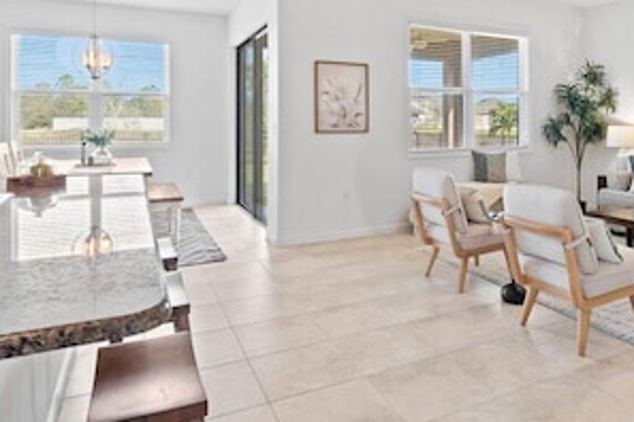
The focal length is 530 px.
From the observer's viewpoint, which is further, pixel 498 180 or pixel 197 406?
pixel 498 180

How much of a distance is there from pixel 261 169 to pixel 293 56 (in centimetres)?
174

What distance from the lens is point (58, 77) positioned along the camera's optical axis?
24.5 feet

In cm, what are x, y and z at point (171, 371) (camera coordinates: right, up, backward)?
(-37, -42, -165)

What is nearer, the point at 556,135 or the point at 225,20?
the point at 556,135

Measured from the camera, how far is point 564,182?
7.05 metres

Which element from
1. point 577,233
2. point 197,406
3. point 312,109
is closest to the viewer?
point 197,406

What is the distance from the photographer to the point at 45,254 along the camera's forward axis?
4.36 feet

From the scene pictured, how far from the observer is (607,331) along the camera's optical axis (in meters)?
3.08

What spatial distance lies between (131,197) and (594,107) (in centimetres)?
615

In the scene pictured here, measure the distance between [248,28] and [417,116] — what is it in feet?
7.94

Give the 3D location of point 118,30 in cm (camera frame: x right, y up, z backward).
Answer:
(-267, 256, -756)

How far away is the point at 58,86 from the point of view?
7.49m

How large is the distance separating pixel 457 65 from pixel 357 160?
1.91 m

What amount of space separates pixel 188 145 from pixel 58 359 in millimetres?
5503

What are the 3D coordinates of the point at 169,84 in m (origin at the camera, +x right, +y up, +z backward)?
(-2.05, 1.91, -7.90)

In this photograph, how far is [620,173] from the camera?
5.63 metres

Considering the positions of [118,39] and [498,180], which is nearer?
[498,180]

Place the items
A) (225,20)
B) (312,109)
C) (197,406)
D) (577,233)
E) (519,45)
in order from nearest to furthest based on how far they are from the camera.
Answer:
(197,406) → (577,233) → (312,109) → (519,45) → (225,20)

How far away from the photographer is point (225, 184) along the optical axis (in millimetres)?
8351

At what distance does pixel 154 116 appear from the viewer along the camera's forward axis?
26.1ft

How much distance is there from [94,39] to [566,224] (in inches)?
261

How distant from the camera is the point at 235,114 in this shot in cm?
802
